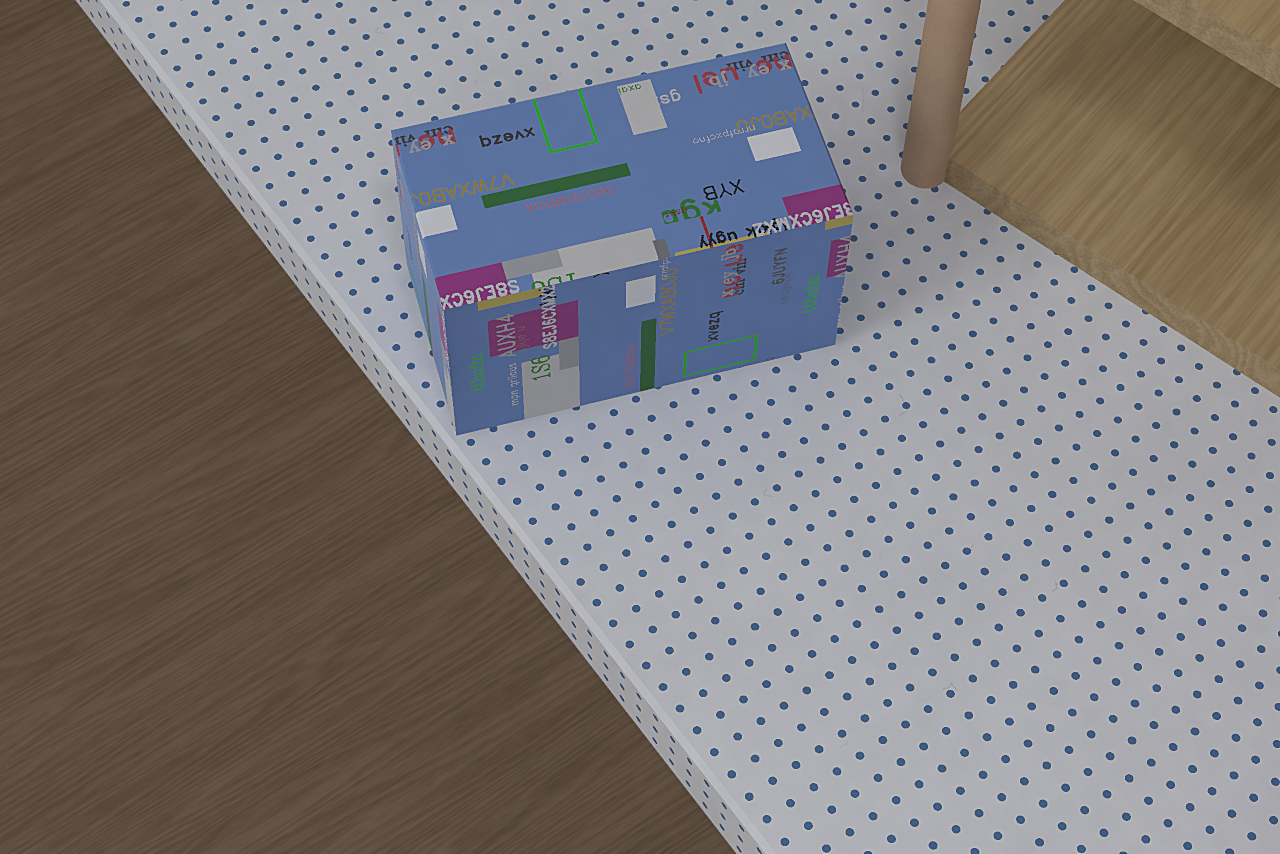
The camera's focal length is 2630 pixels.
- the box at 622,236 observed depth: 0.77 m
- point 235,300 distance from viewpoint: 1.95 m
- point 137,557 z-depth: 1.84 m
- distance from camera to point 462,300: 0.76 m
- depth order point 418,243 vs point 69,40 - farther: point 69,40
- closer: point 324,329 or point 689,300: point 689,300
